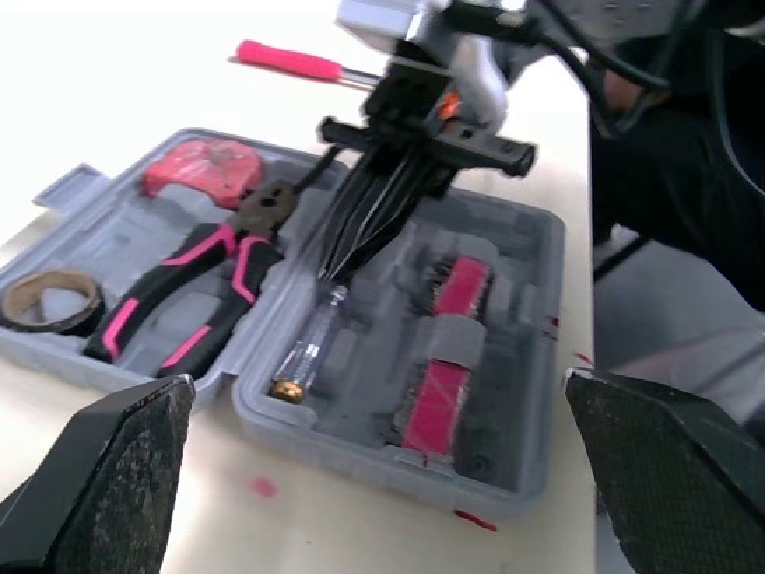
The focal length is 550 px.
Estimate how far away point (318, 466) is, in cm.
20.5
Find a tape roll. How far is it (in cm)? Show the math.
Pixel: (23, 294)
Edge pixels: (2, 297), (104, 305)
Size in the image = √((104 - 2)² + (305 - 297)²) = 102 px
True size ≈ 4.2 cm
Distance from the camera = focal length · true size / size in the image = 550 · 4.2 / 102 = 22.6 cm
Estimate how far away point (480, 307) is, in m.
0.258
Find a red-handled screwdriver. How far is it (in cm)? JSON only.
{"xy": [252, 52], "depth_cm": 47.3}
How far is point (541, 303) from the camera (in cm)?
26.2
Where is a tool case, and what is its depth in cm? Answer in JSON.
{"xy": [115, 231], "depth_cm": 28.1}
